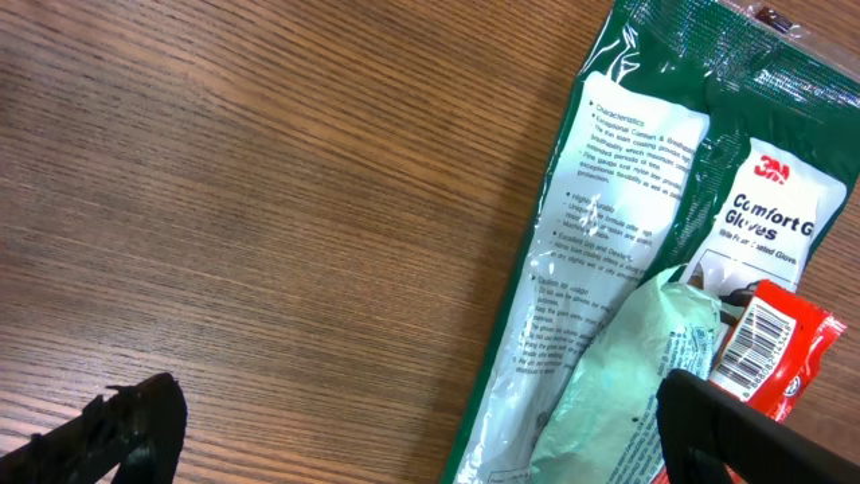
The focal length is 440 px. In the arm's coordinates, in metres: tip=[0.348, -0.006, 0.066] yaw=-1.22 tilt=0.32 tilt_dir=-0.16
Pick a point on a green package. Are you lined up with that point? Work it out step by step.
Green package: pixel (598, 442)
Where the gripper would land: (396, 293)
Gap right in the picture ≈ 0.072 m
Gap up in the picture ≈ -0.051 m
Picture right, in the arm's axes = (cos(yaw), sin(yaw)) = (cos(-1.22), sin(-1.22)) = (0.344, -0.939)
Picture up, in the arm's axes = (-sin(yaw), cos(yaw)) = (0.939, 0.344)
Move = gap right × picture right + gap up × picture up = 0.072 × (0.344, -0.939) + (-0.051) × (0.939, 0.344) = (-0.023, -0.085) m
Goal = tip + move = (0.348, -0.006) + (-0.023, -0.085) = (0.325, -0.091) m
Length of the move = √((-0.023)² + (-0.085)²) = 0.088 m
Lined up (within 0.02 m)? 0.088 ≥ 0.02, so no
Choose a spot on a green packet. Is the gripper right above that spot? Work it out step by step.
Green packet: pixel (676, 46)
Where the gripper would land: (396, 293)
Gap right in the picture ≈ 0.102 m
Gap up in the picture ≈ 0.094 m
Picture right, in the arm's axes = (cos(yaw), sin(yaw)) = (cos(-1.22), sin(-1.22)) = (0.344, -0.939)
Picture up, in the arm's axes = (-sin(yaw), cos(yaw)) = (0.939, 0.344)
Move = gap right × picture right + gap up × picture up = 0.102 × (0.344, -0.939) + 0.094 × (0.939, 0.344) = (0.123, -0.063) m
Goal = tip + move = (0.348, -0.006) + (0.123, -0.063) = (0.471, -0.069) m
Length of the move = √(0.123² + (-0.063)²) = 0.138 m
Lined up (within 0.02 m)? 0.138 ≥ 0.02, so no
